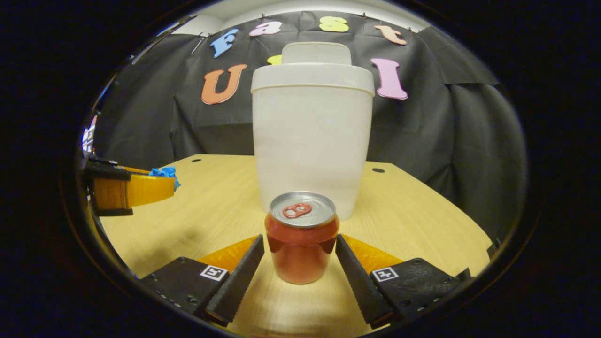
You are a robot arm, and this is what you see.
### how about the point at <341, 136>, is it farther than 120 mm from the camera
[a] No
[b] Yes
b

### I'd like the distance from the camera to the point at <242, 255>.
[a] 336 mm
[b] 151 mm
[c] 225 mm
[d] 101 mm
d

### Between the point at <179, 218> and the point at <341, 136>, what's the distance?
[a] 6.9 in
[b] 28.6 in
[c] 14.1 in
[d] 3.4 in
c

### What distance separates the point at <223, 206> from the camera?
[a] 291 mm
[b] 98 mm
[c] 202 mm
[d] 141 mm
a

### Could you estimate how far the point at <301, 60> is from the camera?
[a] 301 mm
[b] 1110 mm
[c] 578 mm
a

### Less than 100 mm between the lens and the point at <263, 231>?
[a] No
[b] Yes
a

